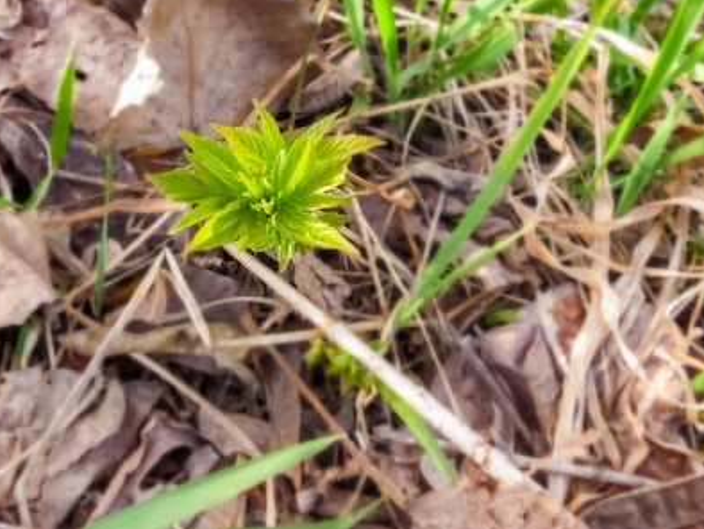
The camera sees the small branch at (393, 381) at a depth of 260 mm.
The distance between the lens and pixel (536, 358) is 289 mm.
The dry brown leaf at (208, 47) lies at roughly 254 mm from the camera.
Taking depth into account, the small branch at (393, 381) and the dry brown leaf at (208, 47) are 90 mm apart.
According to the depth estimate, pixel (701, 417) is 283 mm from the camera.
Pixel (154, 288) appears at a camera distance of 280 mm.
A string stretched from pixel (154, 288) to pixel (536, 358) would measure 102 mm.
